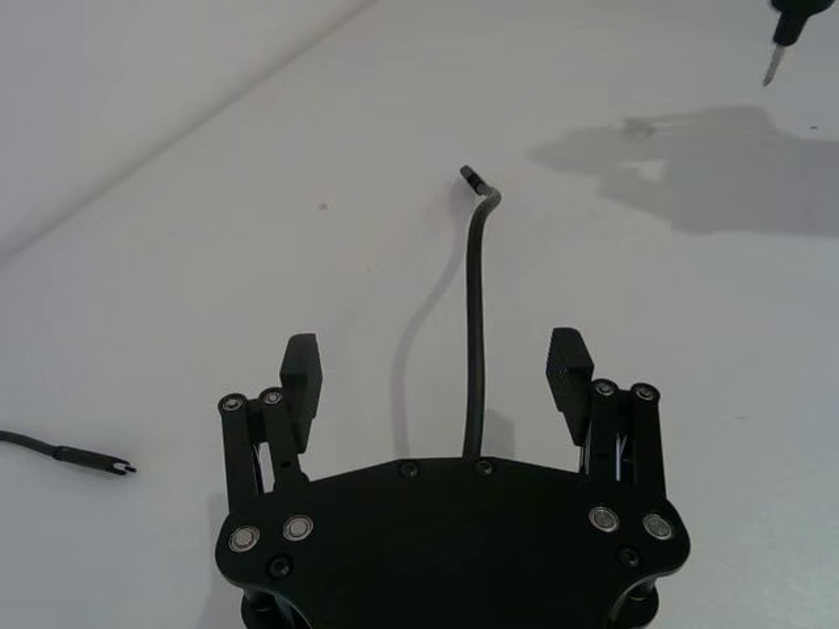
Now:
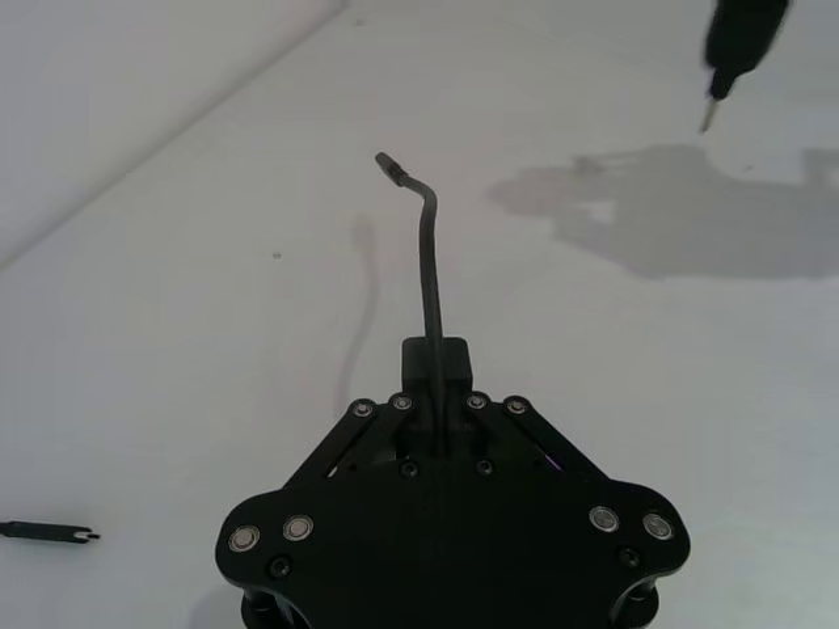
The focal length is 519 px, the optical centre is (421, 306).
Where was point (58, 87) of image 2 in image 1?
[150, 110]
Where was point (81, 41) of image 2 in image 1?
[171, 72]
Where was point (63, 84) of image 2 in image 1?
[154, 108]
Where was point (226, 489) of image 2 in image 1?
hidden
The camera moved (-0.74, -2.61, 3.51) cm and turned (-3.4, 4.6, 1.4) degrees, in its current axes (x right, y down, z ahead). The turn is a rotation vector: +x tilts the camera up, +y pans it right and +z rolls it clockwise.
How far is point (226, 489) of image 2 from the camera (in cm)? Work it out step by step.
In image 1: hidden, so can't triangulate
Depth ≈ 22.5 cm
